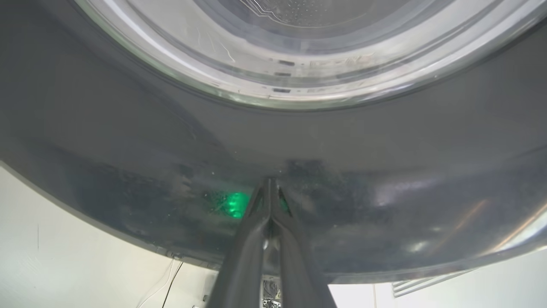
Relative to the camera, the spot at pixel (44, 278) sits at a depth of 41 cm.
